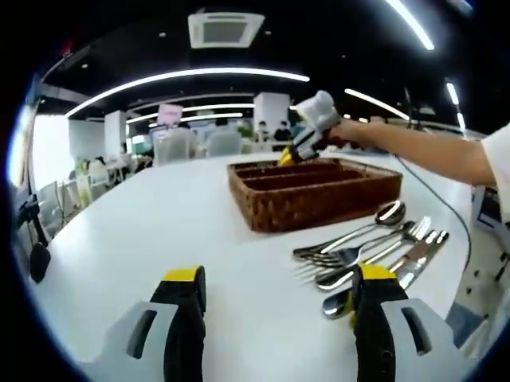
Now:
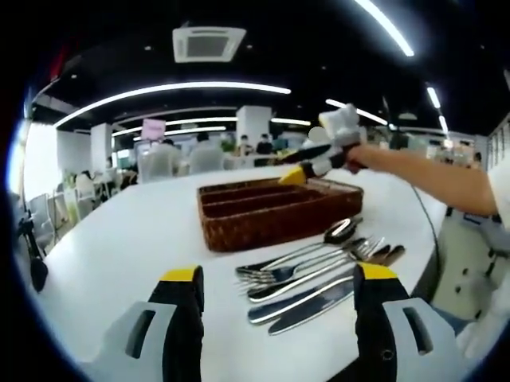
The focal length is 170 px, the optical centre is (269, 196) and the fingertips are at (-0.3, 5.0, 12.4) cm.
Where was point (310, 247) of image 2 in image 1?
[364, 228]
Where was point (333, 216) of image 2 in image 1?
[378, 197]
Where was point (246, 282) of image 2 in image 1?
[311, 266]
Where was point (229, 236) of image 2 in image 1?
[278, 214]
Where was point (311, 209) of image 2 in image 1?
[363, 188]
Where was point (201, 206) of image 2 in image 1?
[239, 181]
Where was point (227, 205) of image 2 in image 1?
[268, 180]
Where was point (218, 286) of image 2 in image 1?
[276, 272]
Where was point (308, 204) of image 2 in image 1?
[359, 182]
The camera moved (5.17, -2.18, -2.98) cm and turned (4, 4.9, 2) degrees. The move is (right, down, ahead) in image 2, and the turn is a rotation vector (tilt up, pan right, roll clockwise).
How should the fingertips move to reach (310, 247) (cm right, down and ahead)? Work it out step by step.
In image 1: (364, 228)
Lens distortion: too large to triangulate
Depth by eye ≈ 23.1 cm
Right of the camera ≈ 5.9 cm
Down from the camera ≈ 7.4 cm
From the fingertips = (right, down, depth) − fingertips = (5.9, 7.4, 23.1) − (-0.3, 5.0, 12.4) = (6.2, 2.4, 10.7) cm
Between the fingers? no
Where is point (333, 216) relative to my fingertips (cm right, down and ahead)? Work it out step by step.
In image 1: (378, 197)
Lens distortion: too large to triangulate
Depth by eye ≈ 30.8 cm
Right of the camera ≈ 12.4 cm
Down from the camera ≈ 3.8 cm
From the fingertips = (right, down, depth) − fingertips = (12.4, 3.8, 30.8) − (-0.3, 5.0, 12.4) = (12.7, -1.2, 18.4) cm
Between the fingers? no
